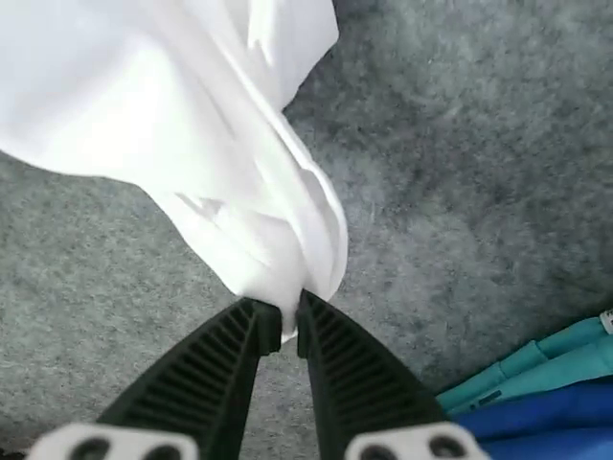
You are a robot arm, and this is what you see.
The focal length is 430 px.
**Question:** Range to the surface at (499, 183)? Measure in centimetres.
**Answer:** 18.0 centimetres.

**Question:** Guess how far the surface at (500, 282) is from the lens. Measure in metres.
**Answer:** 0.201 metres.

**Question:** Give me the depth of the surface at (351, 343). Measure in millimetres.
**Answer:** 105 millimetres.

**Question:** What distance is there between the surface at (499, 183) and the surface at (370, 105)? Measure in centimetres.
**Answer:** 6.3 centimetres.

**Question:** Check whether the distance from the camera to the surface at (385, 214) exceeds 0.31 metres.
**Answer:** No.

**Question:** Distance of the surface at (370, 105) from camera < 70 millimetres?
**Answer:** No.

